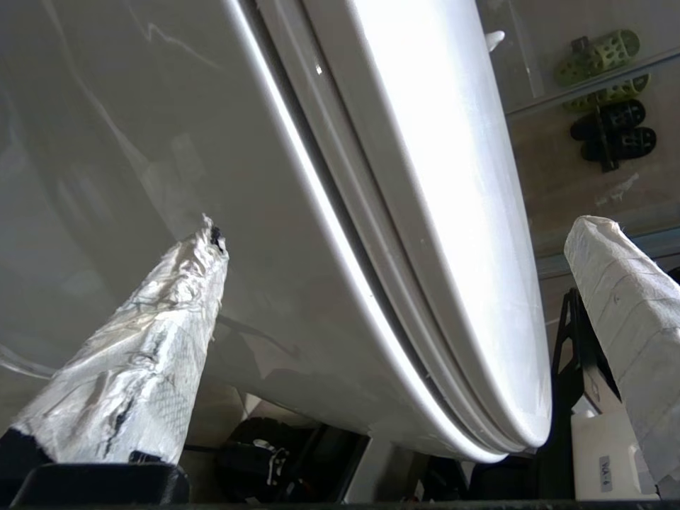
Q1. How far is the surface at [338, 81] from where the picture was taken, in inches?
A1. Approximately 6.9 inches.

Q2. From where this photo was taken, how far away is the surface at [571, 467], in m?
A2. 0.433 meters or so.

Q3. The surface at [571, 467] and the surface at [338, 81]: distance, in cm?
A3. Close to 43.7 centimeters.

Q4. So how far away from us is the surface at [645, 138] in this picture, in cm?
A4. Close to 146.8 centimeters.

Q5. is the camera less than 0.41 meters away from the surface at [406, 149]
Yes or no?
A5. yes

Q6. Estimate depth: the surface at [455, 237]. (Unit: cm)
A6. 21.1 centimeters, roughly.

